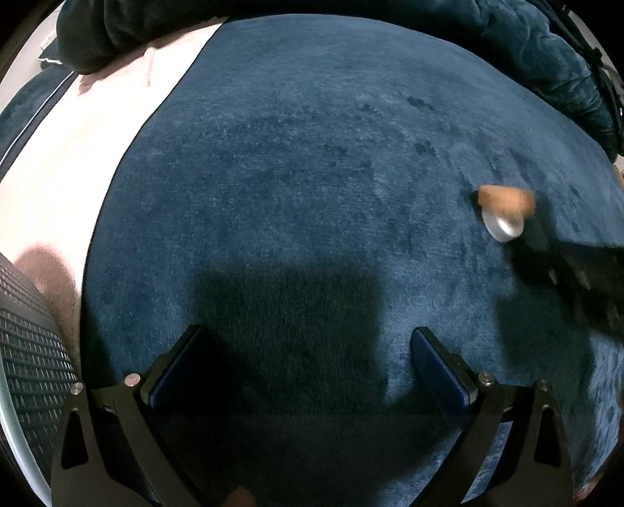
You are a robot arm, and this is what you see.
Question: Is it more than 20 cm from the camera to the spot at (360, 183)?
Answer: no

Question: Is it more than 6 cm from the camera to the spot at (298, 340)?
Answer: yes

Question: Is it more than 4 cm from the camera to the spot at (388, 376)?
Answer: yes

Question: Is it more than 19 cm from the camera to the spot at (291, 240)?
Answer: no

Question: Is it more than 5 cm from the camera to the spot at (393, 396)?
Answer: yes

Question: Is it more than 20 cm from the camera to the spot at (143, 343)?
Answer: no

